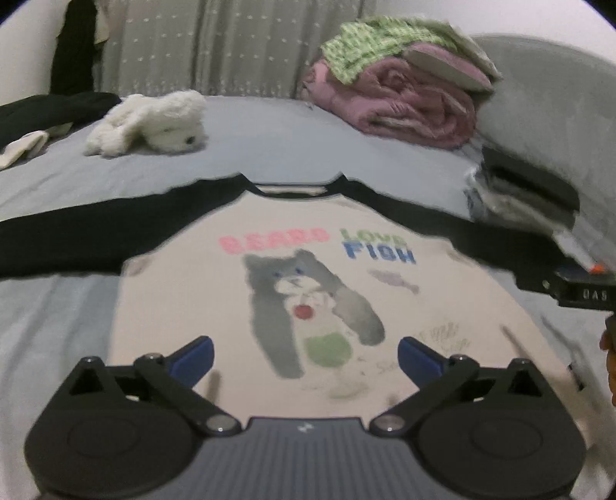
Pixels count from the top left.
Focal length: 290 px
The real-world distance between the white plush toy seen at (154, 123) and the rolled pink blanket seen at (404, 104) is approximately 80.5 cm.
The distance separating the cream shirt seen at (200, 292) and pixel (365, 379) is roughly 13.5 cm.
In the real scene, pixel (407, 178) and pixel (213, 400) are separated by 54.4 cm, point to point.
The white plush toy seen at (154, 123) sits 41.3 cm from the camera.
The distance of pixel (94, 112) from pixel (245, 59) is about 166.2 cm.
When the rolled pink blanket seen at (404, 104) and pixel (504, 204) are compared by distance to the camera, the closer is pixel (504, 204).
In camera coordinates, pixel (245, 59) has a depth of 180.3 cm.
